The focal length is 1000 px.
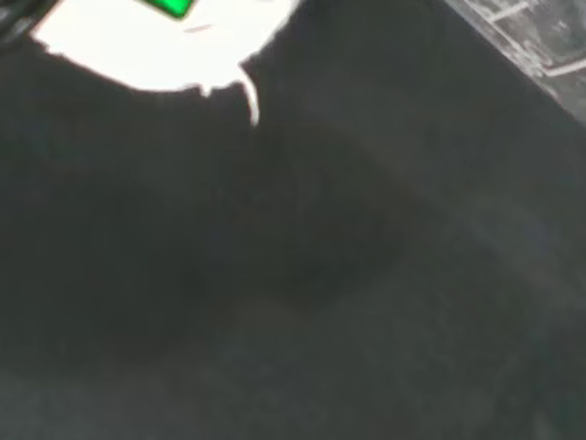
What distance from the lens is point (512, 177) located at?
291mm

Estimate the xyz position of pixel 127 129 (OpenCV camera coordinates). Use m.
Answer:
(-0.047, -0.026, 0.285)

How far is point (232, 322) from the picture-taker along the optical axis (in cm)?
28.1

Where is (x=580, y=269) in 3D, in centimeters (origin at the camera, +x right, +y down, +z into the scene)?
(8.3, 1.4, 28.9)

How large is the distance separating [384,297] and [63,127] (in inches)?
4.03

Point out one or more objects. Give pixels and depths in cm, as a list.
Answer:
- cloth (199, 432): 27.7 cm

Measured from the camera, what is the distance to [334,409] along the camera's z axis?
280 mm

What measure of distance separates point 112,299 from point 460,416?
0.102 metres

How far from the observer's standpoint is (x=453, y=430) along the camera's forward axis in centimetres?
28.1

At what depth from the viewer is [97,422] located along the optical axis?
0.905ft

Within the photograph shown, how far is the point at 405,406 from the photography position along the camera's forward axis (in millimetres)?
281

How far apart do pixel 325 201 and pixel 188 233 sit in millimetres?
40

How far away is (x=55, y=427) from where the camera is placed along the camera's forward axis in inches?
10.83

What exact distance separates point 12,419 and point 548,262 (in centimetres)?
15.5

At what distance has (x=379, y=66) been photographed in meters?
0.292
